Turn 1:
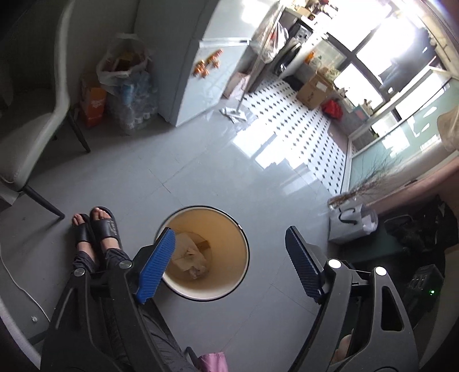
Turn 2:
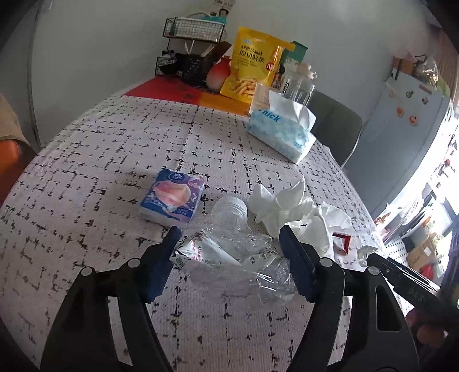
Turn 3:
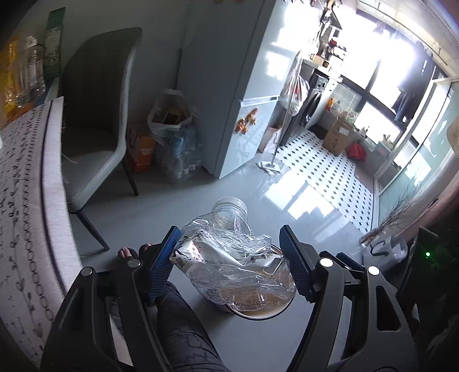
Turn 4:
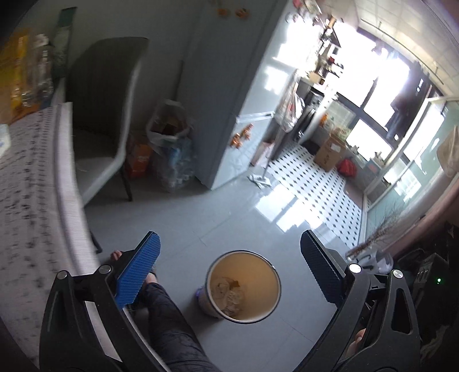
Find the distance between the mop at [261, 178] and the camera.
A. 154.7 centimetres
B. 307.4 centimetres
A
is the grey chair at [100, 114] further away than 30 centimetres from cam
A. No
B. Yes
B
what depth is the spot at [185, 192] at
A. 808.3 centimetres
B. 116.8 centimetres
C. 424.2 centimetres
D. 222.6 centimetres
B
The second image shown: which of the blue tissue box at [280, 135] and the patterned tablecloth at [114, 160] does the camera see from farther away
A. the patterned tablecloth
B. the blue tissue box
B
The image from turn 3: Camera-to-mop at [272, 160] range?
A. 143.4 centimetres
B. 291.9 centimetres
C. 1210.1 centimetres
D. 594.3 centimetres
A
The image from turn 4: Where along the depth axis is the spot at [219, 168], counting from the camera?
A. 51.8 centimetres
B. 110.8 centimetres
B
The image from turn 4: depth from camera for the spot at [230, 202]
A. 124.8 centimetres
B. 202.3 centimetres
A
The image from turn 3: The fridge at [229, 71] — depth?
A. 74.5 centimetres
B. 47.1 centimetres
A
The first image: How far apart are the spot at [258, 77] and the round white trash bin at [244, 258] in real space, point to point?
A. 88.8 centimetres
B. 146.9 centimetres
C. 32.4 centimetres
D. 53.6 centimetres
B
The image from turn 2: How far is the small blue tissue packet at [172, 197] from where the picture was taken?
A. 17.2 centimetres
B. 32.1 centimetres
A
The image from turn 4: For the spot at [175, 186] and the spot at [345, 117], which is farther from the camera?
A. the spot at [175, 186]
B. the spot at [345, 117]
B
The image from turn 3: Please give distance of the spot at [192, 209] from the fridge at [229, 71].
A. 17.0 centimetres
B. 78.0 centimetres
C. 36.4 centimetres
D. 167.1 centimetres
B
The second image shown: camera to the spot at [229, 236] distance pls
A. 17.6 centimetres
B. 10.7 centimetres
B
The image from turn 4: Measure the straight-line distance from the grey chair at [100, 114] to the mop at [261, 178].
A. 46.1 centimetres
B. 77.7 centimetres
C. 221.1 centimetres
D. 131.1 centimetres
D
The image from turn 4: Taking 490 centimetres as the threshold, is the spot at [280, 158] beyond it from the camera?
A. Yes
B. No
B
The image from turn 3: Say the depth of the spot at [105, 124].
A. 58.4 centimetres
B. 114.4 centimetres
A
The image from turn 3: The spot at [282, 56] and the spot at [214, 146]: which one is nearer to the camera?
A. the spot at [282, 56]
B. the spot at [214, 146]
A
